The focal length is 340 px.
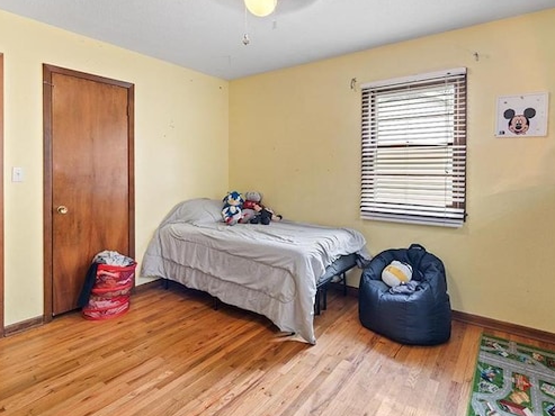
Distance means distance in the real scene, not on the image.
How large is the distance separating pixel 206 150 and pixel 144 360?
8.16 feet

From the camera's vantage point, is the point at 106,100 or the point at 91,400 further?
the point at 106,100

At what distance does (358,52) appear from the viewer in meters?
3.13

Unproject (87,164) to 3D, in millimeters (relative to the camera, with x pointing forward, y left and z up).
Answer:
(3113, 1688, 391)

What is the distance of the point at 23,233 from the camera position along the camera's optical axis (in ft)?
9.15

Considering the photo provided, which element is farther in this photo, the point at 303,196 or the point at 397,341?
the point at 303,196

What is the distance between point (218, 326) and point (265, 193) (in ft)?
5.57

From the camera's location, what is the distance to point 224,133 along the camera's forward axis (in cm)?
432

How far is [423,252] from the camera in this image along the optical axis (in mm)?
2769

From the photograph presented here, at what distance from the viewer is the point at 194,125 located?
3.95m

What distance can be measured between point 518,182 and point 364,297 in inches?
57.4

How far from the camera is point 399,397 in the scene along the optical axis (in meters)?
1.85

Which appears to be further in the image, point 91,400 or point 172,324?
point 172,324

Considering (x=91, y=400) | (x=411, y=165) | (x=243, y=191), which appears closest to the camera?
(x=91, y=400)

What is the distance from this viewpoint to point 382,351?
2.33m

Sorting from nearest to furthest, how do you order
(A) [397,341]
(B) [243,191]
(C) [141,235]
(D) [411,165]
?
(A) [397,341], (D) [411,165], (C) [141,235], (B) [243,191]

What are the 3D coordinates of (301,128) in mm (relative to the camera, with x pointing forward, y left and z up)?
(3623, -265, 868)

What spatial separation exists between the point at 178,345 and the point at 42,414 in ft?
2.71

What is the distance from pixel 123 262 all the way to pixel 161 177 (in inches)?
39.5

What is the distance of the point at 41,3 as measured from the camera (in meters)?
2.44

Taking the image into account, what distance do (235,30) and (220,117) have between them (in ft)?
5.13

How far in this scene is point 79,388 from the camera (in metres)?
2.04

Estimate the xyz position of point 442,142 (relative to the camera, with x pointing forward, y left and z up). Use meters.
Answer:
(2.72, -1.40, 0.56)
